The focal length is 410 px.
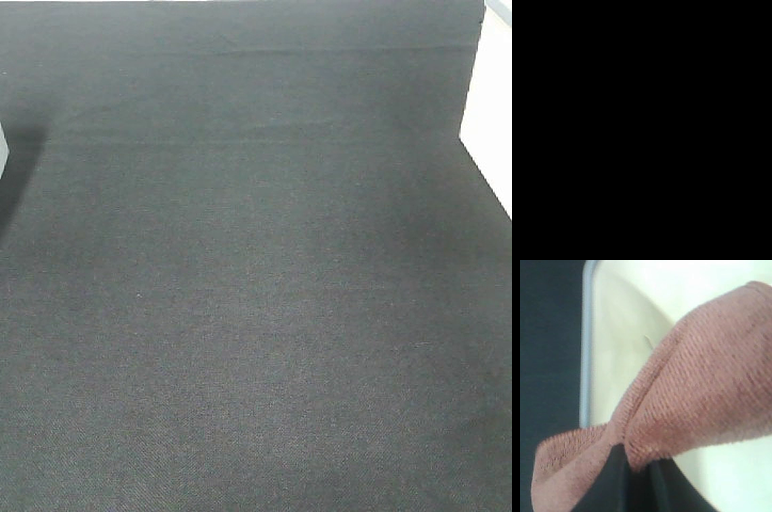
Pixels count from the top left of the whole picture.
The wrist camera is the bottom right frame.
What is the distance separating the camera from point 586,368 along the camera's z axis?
0.368 meters

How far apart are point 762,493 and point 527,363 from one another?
33.9 cm

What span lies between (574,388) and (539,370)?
58 millimetres

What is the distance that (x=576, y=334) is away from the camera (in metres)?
0.560

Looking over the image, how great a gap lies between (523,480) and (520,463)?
0.86 inches

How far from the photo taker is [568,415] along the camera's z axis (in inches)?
20.49

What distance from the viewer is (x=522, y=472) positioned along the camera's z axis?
1.658 ft

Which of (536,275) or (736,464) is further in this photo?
(536,275)

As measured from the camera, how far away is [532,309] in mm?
585

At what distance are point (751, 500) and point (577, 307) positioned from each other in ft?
1.105

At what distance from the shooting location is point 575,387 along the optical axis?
1.747 ft

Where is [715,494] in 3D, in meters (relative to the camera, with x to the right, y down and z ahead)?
(0.077, 0.118, 0.453)

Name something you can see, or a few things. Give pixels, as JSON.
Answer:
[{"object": "folded towel", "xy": [729, 380]}]

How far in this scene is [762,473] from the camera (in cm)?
45.2

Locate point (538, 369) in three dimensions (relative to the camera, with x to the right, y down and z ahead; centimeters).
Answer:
(-14.4, -2.2, 55.2)

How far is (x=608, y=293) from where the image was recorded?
0.436 meters
